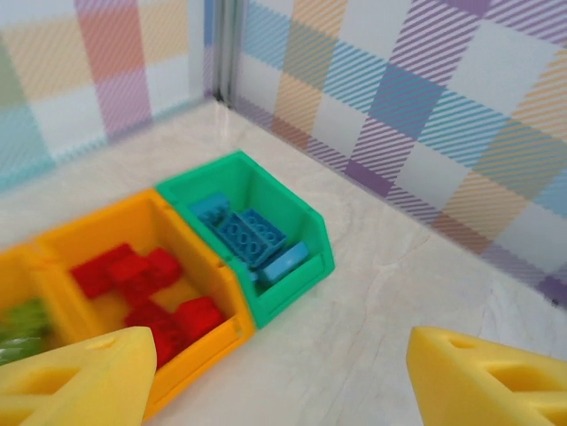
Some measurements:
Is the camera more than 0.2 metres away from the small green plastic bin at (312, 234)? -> Yes.
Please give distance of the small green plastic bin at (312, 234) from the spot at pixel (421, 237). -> Approximately 0.197 metres.
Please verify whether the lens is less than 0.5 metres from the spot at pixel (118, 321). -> Yes.
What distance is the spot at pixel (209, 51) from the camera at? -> Approximately 0.634 metres.
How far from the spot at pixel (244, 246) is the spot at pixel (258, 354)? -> Approximately 0.116 metres.
